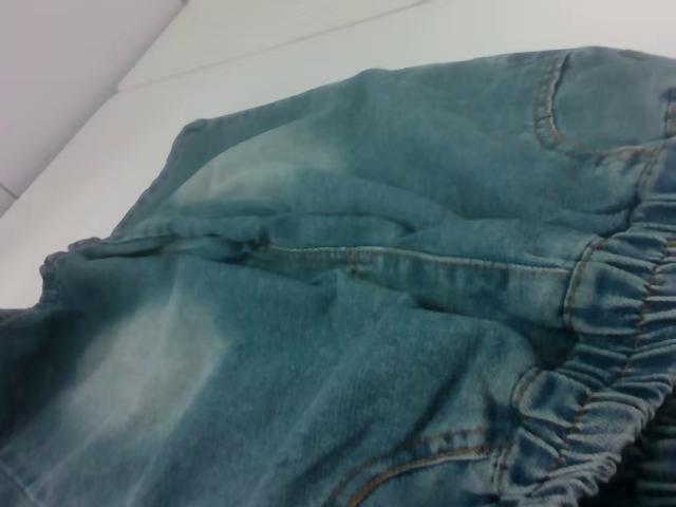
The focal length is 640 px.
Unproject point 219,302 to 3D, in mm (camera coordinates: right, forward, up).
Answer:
(-74, 377, -28)

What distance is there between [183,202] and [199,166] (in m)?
0.081

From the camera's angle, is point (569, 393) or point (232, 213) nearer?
point (569, 393)

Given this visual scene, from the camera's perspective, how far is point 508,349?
24.6 centimetres

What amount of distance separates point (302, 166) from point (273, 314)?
117mm

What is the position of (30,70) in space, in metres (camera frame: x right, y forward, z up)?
(-0.422, 0.868, 0.249)

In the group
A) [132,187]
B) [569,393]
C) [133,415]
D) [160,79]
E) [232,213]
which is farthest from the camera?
[160,79]

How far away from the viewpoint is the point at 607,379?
8.71 inches

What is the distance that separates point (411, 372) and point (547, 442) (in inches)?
2.34

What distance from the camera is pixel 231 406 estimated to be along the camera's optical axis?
32.5 centimetres

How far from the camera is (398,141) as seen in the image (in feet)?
1.230

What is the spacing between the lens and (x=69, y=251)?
517 millimetres

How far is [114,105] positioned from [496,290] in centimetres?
75.7

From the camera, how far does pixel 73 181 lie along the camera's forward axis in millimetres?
763

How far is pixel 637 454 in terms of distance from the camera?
20.3cm

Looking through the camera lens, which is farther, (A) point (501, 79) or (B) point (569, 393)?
(A) point (501, 79)

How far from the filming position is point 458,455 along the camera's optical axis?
233mm

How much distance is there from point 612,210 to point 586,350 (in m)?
0.062

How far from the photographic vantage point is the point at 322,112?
1.478 ft

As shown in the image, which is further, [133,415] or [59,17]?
[59,17]

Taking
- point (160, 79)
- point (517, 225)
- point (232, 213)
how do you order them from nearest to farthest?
point (517, 225) < point (232, 213) < point (160, 79)

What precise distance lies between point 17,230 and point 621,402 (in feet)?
2.383

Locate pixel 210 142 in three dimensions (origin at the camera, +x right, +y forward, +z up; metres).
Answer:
(-0.120, 0.574, 0.101)
